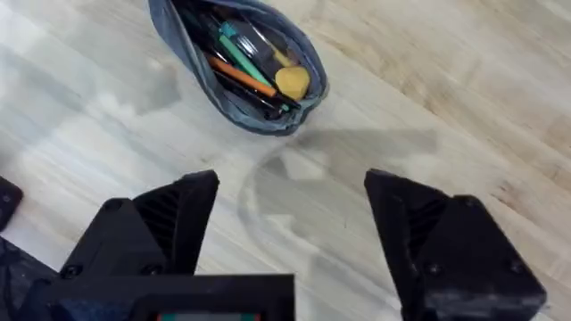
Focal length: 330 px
Measured in 3D, the distance from the spot at <22, 39> to the spot at <211, 165> is 29.1 centimeters.
The z-distance from the camera to the spot at <11, 246> is 44.7 centimeters.
The Euclidean distance from the spot at <11, 246> to the spot at <340, 21> measures 53.3 centimeters.
Looking through the camera, the spot at <529, 223> is about 41.8 centimeters away.
The spot at <231, 87> appears at a camera distance of 38.4 centimeters.
